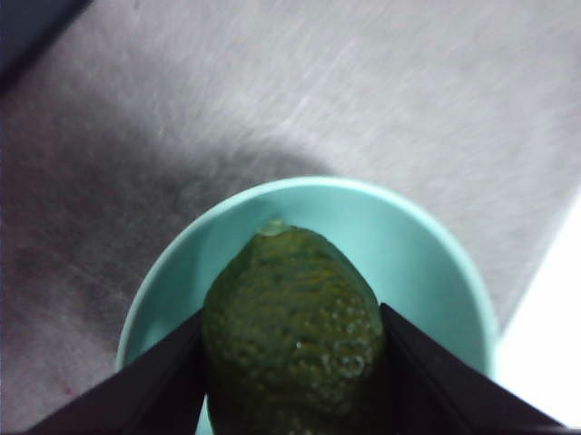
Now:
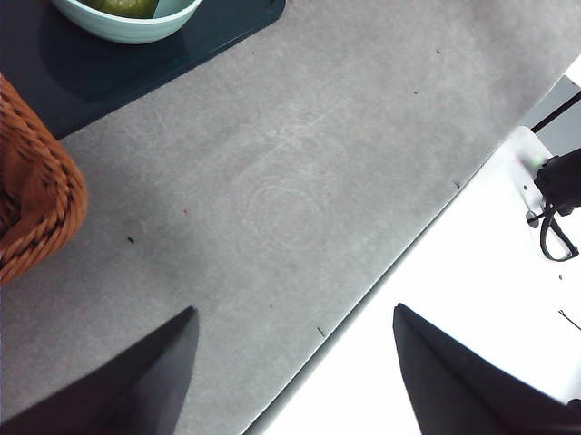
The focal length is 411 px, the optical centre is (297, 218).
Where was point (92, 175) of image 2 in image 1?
out of view
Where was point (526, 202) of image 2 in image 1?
out of view
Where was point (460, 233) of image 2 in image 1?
out of view
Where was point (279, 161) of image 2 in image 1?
hidden
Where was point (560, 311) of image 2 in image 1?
out of view
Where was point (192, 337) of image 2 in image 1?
on the gripper
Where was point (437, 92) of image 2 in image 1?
out of view
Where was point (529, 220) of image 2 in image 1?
out of view
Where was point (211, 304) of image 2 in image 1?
out of view
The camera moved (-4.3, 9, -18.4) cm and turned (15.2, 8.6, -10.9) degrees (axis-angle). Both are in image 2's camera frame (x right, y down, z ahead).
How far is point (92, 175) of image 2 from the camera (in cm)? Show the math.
Match in image 1: out of view, so can't triangulate
Estimated depth: about 29.1 cm
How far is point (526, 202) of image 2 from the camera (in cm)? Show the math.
Match in image 1: out of view, so can't triangulate
Estimated depth: about 46.9 cm
